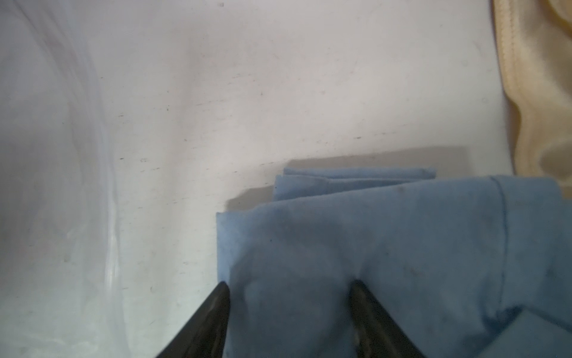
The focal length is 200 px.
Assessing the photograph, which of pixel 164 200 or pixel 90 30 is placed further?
pixel 90 30

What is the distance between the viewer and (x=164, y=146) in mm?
119

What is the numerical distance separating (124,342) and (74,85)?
0.482 feet

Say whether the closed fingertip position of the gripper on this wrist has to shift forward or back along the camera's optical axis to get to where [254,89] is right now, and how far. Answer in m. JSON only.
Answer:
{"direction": "forward", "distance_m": 0.025}

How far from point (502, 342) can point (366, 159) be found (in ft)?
0.307

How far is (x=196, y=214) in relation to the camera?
0.112 m

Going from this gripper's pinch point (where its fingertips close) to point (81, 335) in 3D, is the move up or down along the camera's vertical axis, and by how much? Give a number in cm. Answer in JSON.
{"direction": "down", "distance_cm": 2.8}

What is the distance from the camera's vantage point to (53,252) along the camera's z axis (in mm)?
114

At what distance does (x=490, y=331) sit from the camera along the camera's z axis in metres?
0.087

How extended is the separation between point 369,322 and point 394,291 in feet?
0.065

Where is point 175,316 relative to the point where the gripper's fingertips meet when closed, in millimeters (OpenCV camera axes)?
(-58, 17, 9)

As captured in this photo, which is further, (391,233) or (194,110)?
(194,110)

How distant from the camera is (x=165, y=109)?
0.122 metres

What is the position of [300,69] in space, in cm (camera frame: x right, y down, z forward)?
(0.9, -6.0, 12.0)

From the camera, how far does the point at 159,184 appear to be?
4.57 inches

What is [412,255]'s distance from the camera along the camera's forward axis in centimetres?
8.8

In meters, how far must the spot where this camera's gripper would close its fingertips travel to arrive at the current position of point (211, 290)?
0.041

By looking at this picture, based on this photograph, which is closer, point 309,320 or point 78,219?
point 309,320

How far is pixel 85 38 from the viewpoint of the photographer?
0.134m

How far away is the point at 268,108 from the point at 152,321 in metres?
0.125

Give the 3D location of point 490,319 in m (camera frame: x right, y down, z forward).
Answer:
(0.090, 0.057, 0.087)

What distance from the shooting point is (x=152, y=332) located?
10.4cm

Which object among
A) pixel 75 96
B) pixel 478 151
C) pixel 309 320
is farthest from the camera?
pixel 75 96

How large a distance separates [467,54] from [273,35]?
11.2 cm

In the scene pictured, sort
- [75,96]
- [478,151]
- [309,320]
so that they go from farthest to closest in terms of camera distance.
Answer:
[75,96]
[478,151]
[309,320]

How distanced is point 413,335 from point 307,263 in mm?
54

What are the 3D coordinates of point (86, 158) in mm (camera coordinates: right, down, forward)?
(-120, -11, 121)
